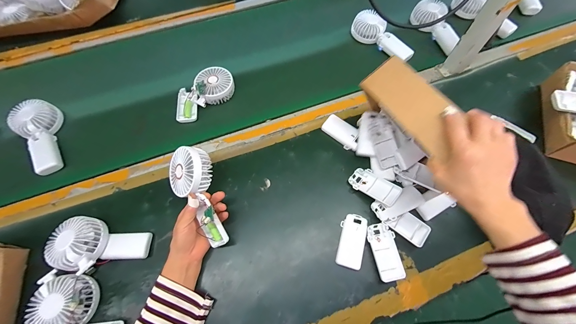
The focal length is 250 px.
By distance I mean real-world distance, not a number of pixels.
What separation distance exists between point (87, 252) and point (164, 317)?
0.173 m

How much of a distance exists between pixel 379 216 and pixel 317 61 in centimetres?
42.4

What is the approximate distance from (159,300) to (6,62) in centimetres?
81.0

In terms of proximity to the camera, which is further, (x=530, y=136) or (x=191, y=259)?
(x=530, y=136)

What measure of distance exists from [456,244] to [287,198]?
0.324 meters

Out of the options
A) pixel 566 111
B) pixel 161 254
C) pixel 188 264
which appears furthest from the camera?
pixel 566 111

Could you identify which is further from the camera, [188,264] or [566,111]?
[566,111]

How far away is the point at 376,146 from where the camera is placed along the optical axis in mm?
495

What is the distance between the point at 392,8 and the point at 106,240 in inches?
37.17

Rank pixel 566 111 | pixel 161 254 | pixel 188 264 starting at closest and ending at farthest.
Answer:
pixel 188 264 < pixel 161 254 < pixel 566 111

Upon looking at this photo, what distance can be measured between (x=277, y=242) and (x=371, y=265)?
0.174 meters

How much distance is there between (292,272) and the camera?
0.442m

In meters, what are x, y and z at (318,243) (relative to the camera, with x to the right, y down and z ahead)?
(0.057, 0.152, 0.462)

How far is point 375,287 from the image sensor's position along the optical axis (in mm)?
428

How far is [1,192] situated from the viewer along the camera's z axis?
52.6 cm

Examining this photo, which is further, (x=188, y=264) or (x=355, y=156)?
(x=355, y=156)

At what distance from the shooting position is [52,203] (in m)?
0.487

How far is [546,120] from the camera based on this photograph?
0.549 m

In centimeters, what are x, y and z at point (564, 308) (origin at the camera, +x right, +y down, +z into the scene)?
(26.8, 14.2, 23.9)

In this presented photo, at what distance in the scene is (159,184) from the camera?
0.501 m

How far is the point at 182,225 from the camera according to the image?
0.406 metres

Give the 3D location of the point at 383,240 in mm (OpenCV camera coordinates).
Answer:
(176, 144, 454)

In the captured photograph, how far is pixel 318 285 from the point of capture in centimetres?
43.0
